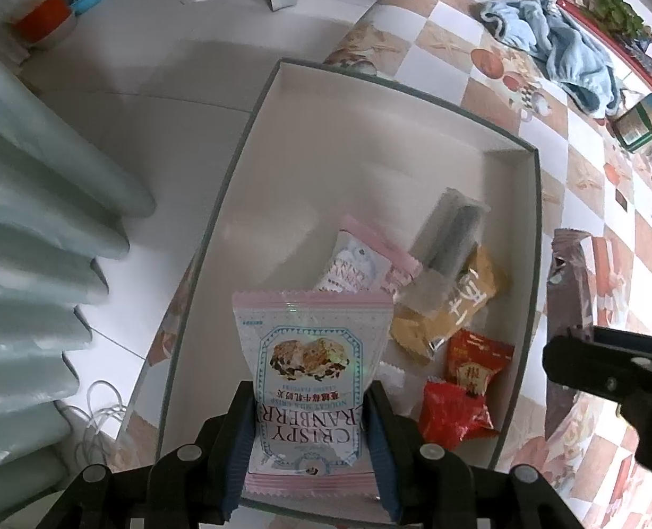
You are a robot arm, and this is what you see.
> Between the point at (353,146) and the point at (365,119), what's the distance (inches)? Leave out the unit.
1.1
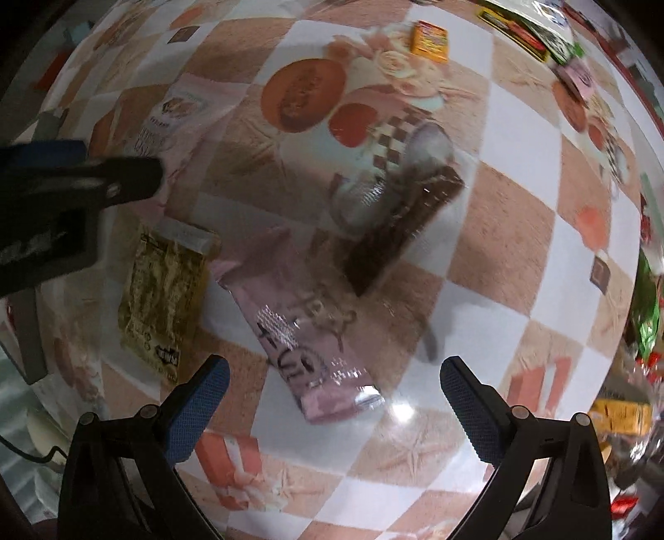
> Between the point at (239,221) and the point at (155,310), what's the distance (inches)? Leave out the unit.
3.0
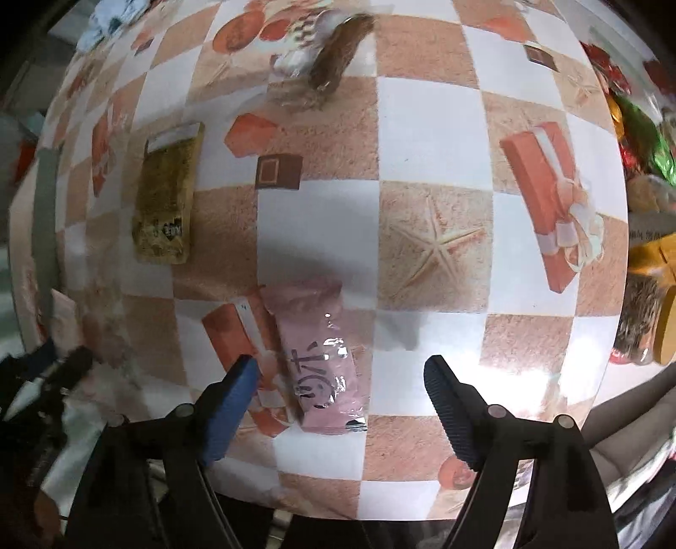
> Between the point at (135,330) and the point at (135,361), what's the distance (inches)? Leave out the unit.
1.4
